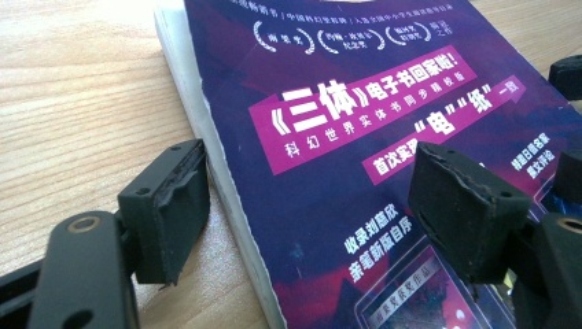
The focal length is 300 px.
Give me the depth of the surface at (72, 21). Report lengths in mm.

~127 millimetres

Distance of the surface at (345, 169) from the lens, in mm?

~105 millimetres

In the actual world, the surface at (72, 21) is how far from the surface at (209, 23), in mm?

~74 millimetres

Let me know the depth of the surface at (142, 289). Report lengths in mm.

~87 millimetres

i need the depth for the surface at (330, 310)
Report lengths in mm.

~81 millimetres

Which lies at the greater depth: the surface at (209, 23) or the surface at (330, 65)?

the surface at (330, 65)

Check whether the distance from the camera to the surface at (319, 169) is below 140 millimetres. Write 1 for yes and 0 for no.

1

